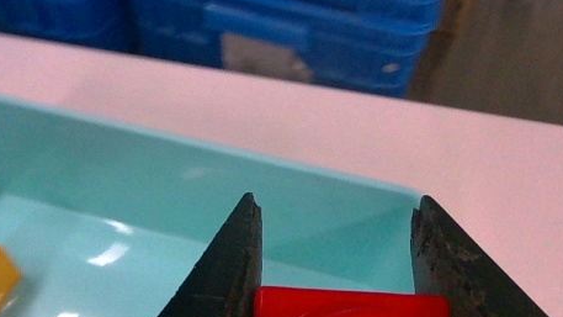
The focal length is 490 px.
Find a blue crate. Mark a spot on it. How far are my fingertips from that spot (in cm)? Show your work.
Where the fingertips would meet: pixel (335, 213), depth ≈ 10.1 cm
Blue crate: pixel (181, 11), depth ≈ 48.5 cm
Ahead = object depth - fingertip depth = 48.5 - 10.1 = 38.4 cm
Right of the fingertips ≈ -11.7 cm
Down from the fingertips ≈ -11.2 cm
Total distance = √(ahead² + right² + down²) = √(38.4² + (-11.7)² + (-11.2)²) = 41.7 cm
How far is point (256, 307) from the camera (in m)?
0.082
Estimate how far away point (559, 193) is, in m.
0.376
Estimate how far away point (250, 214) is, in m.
0.089
